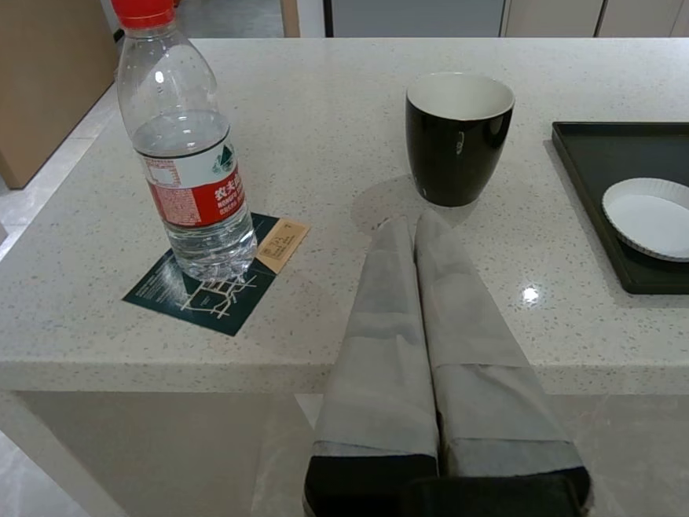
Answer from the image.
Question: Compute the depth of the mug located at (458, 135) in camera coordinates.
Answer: It's roughly 0.403 m from the lens.

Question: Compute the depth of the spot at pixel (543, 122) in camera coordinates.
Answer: It's roughly 0.575 m from the lens.

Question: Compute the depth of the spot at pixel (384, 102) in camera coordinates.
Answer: It's roughly 0.621 m from the lens.

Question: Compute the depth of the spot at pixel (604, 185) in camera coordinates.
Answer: It's roughly 0.479 m from the lens.

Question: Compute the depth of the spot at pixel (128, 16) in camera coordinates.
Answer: It's roughly 0.280 m from the lens.

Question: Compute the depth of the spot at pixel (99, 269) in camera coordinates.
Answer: It's roughly 0.414 m from the lens.

